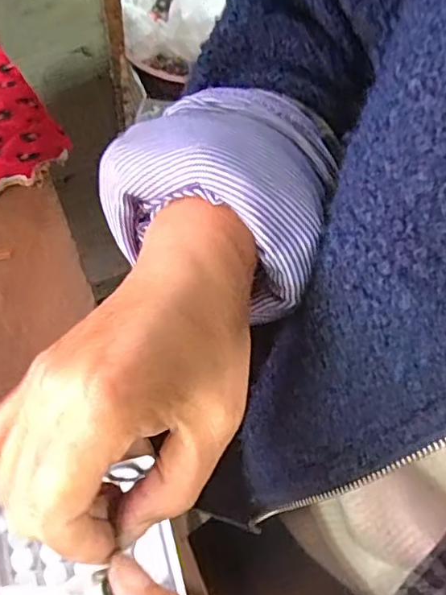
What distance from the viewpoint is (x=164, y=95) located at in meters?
1.405

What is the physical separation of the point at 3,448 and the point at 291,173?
173 millimetres

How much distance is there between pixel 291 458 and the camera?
28.1 centimetres

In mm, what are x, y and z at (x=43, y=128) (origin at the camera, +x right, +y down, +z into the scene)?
(-127, -115, 414)

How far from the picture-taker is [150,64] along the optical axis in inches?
56.64

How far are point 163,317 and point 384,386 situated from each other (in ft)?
0.316

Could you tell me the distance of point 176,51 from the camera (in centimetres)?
146.5

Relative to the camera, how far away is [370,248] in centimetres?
23.2

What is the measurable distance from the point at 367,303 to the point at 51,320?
20.1 cm

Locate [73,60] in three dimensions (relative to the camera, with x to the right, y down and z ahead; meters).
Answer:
(-0.151, -0.230, 0.601)

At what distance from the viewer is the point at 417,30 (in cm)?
21.7

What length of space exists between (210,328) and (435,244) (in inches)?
3.35

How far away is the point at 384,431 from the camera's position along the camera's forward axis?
25.1cm

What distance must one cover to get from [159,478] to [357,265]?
4.40 inches

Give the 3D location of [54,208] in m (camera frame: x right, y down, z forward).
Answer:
(-0.113, -0.057, 0.388)

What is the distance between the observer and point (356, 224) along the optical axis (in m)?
0.237

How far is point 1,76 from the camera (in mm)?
427

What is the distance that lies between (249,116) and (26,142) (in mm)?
183
